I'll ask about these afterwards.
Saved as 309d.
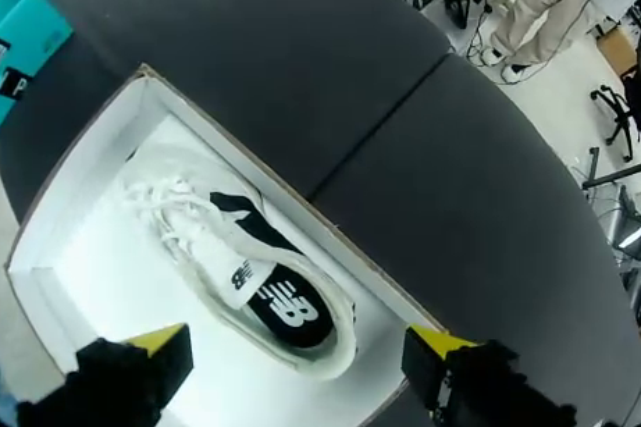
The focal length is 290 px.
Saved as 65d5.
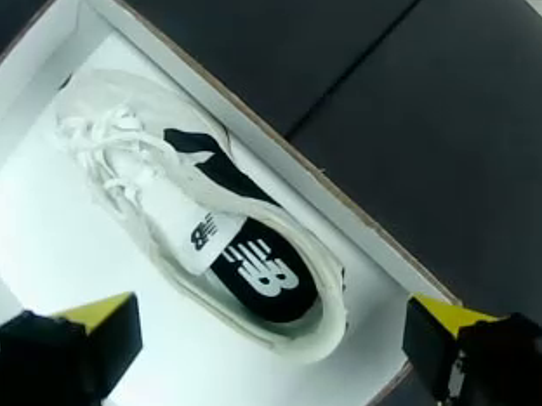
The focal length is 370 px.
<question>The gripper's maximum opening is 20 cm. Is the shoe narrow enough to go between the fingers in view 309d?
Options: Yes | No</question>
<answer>Yes</answer>
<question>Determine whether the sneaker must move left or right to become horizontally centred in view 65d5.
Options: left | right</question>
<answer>right</answer>
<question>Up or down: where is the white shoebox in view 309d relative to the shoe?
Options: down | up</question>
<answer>down</answer>
